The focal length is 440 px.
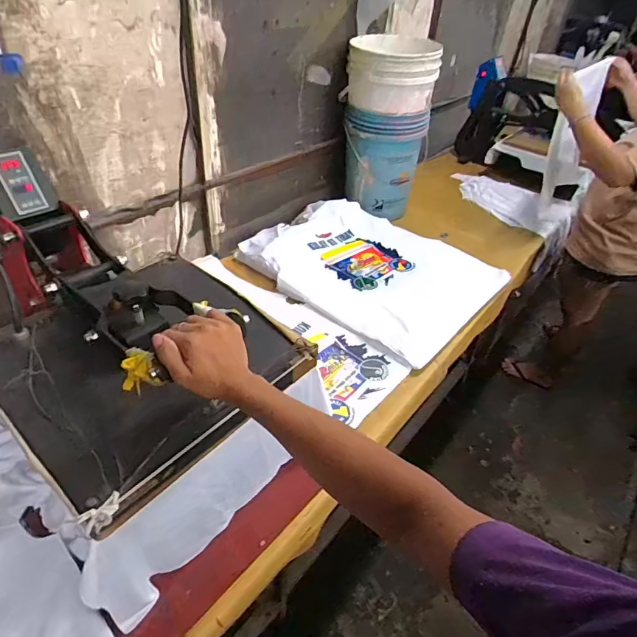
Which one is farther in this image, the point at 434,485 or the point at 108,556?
the point at 108,556

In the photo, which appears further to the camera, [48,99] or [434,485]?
[48,99]

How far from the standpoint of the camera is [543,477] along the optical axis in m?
1.555

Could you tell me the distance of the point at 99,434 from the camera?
0.551 m

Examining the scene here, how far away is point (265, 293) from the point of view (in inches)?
49.18

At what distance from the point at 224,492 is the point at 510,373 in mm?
1639

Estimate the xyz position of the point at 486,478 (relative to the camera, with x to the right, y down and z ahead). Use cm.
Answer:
(64.2, 61.1, 167.1)

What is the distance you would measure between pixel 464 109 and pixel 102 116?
6.994 ft

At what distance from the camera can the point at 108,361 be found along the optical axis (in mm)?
623

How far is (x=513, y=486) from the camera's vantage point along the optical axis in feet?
5.295

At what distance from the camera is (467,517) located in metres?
0.377

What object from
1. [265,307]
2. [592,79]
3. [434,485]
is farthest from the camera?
[592,79]

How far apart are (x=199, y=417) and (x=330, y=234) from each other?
1.025 m

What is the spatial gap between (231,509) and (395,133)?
1271 mm

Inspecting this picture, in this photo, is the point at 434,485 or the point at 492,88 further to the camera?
the point at 492,88

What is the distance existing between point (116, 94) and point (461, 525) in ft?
3.488

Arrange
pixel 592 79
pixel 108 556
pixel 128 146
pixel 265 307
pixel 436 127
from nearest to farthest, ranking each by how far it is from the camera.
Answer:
pixel 108 556 < pixel 128 146 < pixel 265 307 < pixel 592 79 < pixel 436 127

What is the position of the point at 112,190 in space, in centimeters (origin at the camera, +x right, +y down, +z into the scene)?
(-49.7, -30.9, 105.3)

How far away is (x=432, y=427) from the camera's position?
1.740 metres

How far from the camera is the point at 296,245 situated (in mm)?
1380

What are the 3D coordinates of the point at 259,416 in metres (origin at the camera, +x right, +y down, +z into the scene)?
(-0.066, 0.110, 0.490)

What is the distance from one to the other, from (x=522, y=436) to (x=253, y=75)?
5.021 feet

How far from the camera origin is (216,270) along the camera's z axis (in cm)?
125.5
